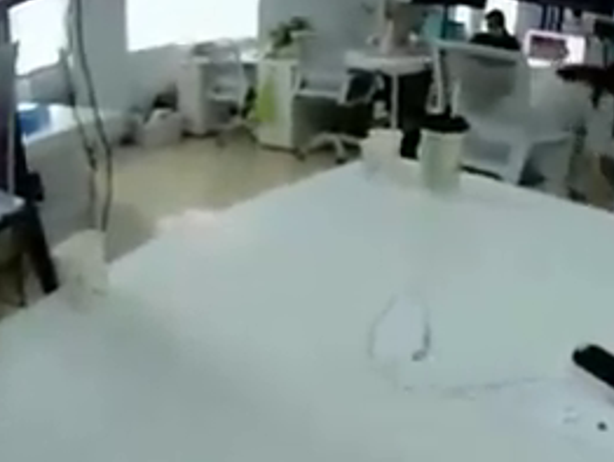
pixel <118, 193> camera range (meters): 3.5
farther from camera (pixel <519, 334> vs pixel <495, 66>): pixel <495, 66>
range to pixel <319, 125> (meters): 4.0
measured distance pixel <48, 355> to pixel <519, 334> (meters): 0.6
